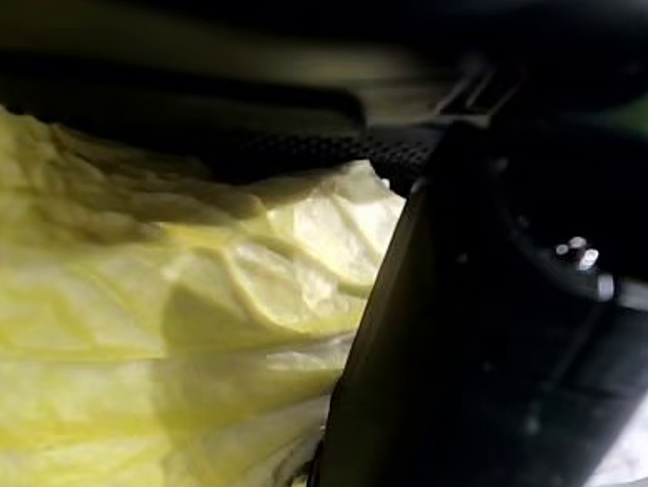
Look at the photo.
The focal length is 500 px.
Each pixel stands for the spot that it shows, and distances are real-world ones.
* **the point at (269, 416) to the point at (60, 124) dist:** 53 mm.
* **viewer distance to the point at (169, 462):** 76 mm.
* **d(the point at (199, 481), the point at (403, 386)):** 40 mm.
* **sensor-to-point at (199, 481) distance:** 76 mm.
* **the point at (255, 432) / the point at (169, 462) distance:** 14 mm.
